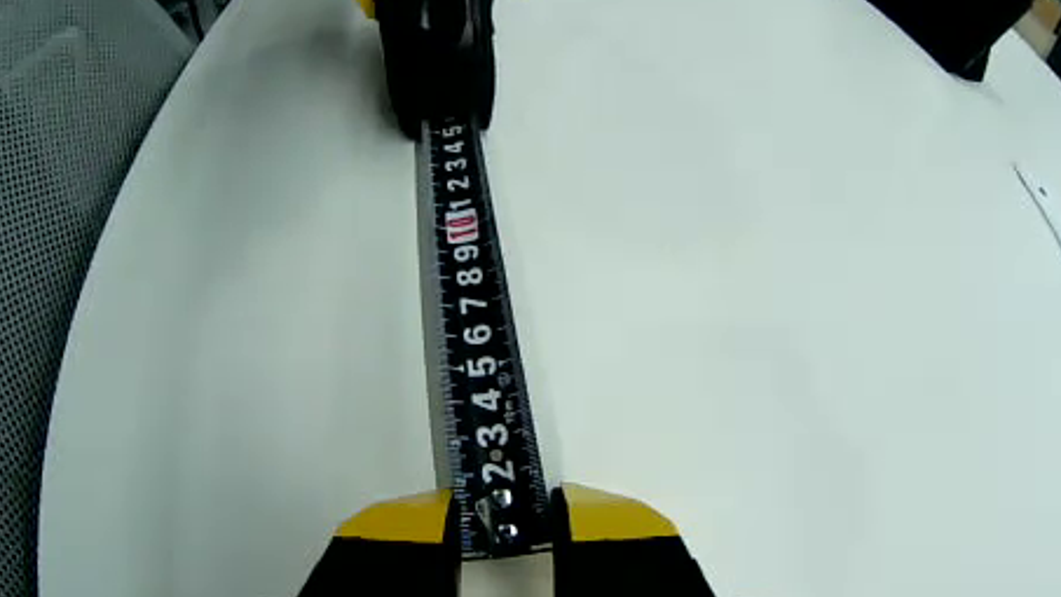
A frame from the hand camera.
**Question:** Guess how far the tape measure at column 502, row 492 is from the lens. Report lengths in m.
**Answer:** 0.110

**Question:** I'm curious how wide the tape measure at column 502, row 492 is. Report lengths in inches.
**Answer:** 0.9

